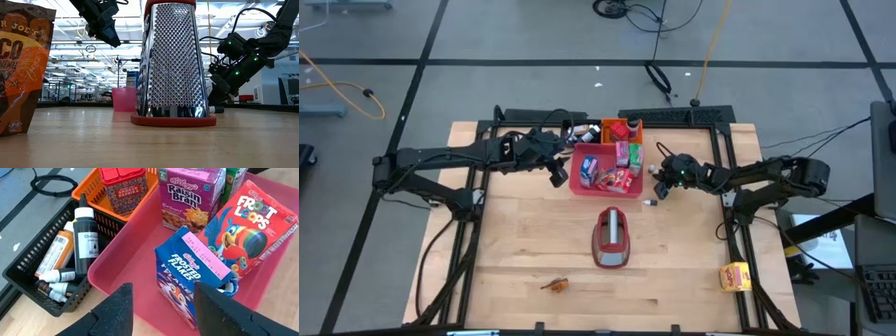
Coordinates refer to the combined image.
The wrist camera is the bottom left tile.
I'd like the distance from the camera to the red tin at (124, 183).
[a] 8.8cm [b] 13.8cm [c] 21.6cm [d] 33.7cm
d
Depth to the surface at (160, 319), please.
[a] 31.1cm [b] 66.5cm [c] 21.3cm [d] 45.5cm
a
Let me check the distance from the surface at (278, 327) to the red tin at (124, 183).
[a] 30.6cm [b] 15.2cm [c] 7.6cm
a
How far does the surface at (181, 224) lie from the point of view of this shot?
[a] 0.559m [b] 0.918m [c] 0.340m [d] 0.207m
c
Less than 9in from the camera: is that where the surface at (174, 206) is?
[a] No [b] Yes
a
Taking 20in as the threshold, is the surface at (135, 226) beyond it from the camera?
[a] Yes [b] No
b
